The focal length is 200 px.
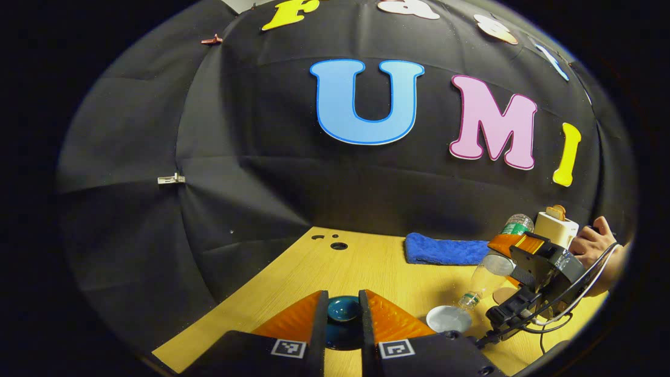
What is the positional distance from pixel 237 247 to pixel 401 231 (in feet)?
2.086

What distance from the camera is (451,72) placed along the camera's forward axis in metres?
0.430

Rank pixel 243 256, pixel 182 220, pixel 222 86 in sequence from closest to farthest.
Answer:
1. pixel 182 220
2. pixel 222 86
3. pixel 243 256

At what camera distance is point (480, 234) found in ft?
1.915

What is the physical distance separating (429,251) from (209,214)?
2.457 feet

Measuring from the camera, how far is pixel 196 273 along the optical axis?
0.491 metres

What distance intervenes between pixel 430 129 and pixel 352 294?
0.546 meters

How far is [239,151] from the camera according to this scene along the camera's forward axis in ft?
2.068

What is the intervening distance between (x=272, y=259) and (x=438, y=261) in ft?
2.096

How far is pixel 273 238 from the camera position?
745 mm

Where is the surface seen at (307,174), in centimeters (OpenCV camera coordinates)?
(-9.4, -5.3, 65.6)

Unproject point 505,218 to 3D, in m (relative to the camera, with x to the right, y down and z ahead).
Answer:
(0.651, 0.113, 0.533)

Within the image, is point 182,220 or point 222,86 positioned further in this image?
point 222,86

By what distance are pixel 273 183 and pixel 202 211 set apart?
283 millimetres

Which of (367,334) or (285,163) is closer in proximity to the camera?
(367,334)

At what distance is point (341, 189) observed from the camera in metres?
0.664

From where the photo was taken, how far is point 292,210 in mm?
745

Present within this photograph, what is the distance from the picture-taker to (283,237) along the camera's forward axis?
76.0 cm

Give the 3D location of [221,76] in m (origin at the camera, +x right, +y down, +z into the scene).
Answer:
(-0.408, -0.466, 0.502)

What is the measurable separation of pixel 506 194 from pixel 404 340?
0.741 meters

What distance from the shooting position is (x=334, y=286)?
0.400 metres

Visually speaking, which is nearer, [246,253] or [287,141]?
[287,141]

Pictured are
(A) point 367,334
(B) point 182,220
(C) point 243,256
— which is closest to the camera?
(A) point 367,334
